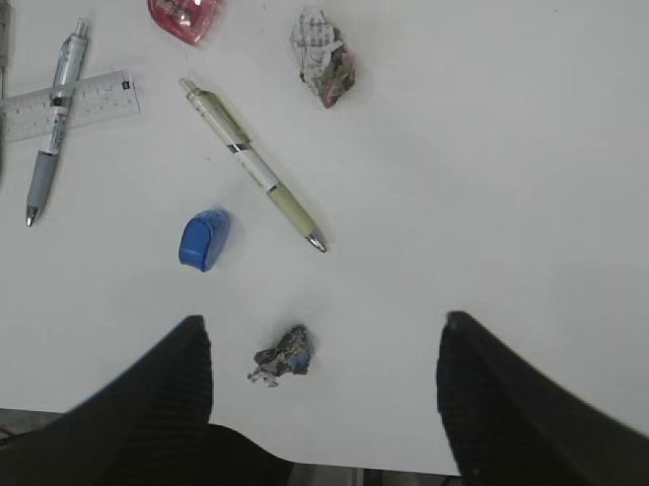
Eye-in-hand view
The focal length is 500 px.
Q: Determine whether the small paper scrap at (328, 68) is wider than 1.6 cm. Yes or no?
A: yes
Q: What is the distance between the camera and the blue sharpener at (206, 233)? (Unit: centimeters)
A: 31.1 cm
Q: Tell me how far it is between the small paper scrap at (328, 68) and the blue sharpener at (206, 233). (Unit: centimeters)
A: 12.6 cm
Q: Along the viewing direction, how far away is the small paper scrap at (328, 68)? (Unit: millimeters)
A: 300 mm
